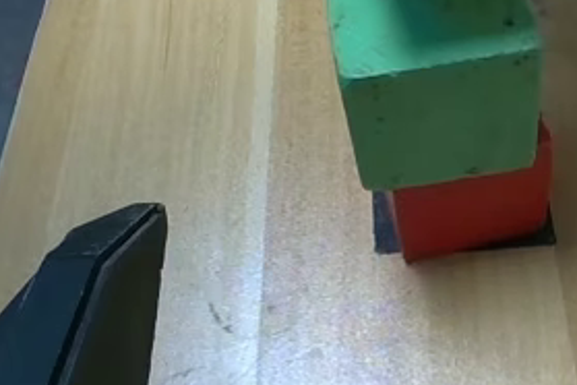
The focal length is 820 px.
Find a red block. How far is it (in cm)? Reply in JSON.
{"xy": [472, 212], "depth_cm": 21.0}
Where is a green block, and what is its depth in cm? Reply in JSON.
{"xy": [435, 36], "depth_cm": 16.5}
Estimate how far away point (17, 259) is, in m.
0.244
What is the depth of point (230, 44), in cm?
28.0
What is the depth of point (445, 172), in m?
0.186
